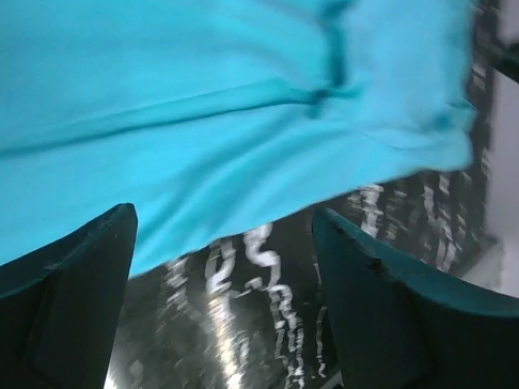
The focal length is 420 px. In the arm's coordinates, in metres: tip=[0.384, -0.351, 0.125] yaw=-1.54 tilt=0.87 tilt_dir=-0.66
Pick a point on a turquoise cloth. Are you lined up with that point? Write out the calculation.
Turquoise cloth: pixel (217, 72)
Spot straight below the gripper: (110, 158)
Gap right in the image ≈ 0.069 m
Gap up in the image ≈ 0.047 m
Image right, in the arm's axes = (cos(yaw), sin(yaw)) = (cos(-1.54), sin(-1.54)) = (0.031, -1.000)
Image up, in the arm's axes = (-sin(yaw), cos(yaw)) = (1.000, 0.031)
Move = gap right · image right + gap up · image up = 0.069 · (0.031, -1.000) + 0.047 · (1.000, 0.031) = (0.049, -0.068) m
Goal = tip + move = (0.384, -0.351) + (0.049, -0.068) = (0.433, -0.419) m
Length of the move = √(0.049² + (-0.068)²) = 0.084 m
Lined up (within 0.02 m)? 0.084 ≥ 0.02, so no
